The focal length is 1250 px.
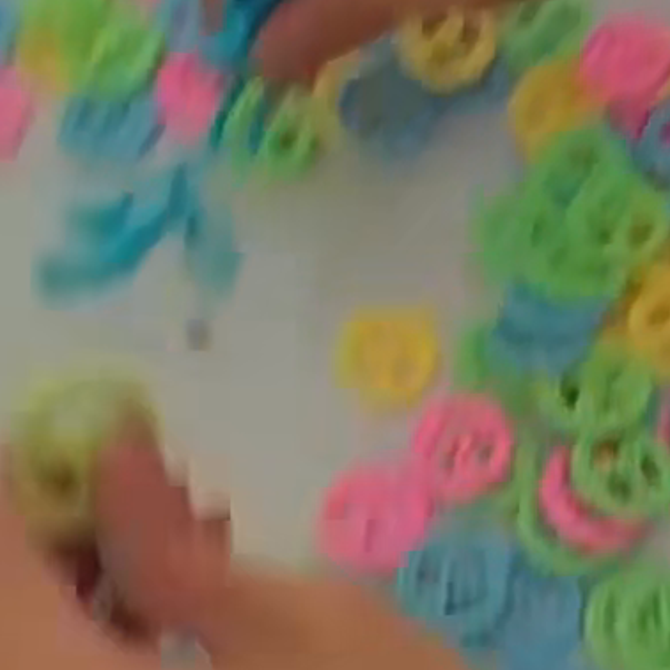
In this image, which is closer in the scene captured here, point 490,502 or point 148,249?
point 490,502

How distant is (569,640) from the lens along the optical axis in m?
0.314

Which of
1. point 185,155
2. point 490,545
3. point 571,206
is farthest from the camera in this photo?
point 185,155

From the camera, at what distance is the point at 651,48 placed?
0.380 m

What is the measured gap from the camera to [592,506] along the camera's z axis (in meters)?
0.322

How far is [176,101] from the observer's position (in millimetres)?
414

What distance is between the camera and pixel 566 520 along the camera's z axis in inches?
12.66

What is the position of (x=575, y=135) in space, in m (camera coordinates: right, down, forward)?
(0.072, -0.059, 0.376)

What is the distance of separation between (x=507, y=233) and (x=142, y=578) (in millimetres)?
191

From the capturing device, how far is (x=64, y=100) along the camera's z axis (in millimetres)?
409

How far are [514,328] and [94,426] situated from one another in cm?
15.1

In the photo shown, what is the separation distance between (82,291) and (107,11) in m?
0.097

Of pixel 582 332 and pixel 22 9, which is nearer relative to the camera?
pixel 582 332

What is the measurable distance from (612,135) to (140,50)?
0.152m

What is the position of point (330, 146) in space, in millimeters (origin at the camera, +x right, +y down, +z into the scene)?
(-1, -58, 396)

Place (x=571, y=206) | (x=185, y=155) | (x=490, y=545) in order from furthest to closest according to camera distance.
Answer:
(x=185, y=155) > (x=571, y=206) > (x=490, y=545)

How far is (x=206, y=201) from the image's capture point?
39.6 cm

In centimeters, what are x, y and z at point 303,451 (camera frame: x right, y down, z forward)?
(-0.9, 3.3, 35.1)

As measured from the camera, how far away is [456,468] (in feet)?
1.111

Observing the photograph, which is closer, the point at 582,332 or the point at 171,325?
the point at 582,332

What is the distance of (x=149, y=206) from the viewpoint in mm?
397

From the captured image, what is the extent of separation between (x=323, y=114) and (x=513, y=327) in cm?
9.8

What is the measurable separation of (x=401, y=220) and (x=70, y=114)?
111 mm
